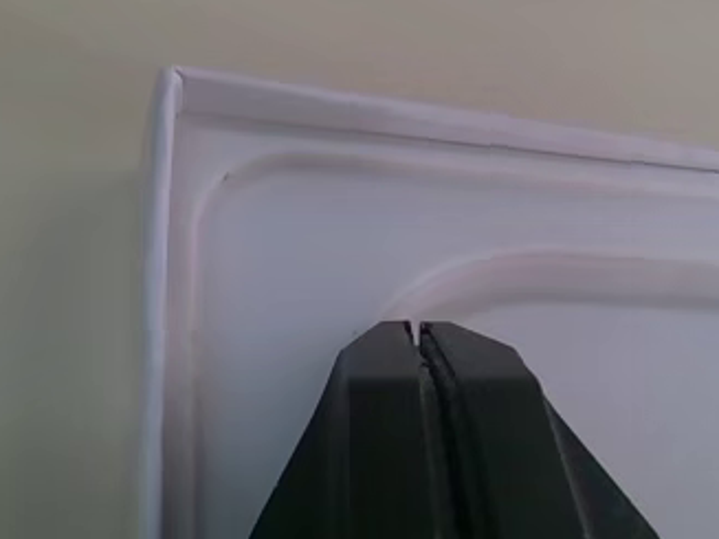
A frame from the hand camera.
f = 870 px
From the viewpoint of this photo, the spot at pixel (225,441) is 92 millimeters away.
From where the picture was taken, the spot at pixel (454,155) is about 119 millimeters away.
From where the picture was taken, the spot at pixel (460,315) is about 113 millimeters away.
The z-distance from the camera to the spot at pixel (579,326) is 118 millimeters.
Measured from the camera, the spot at pixel (249,141) is 112 millimeters away.
Relative to the camera, the spot at pixel (487,278) sits at a depth of 114 millimeters.
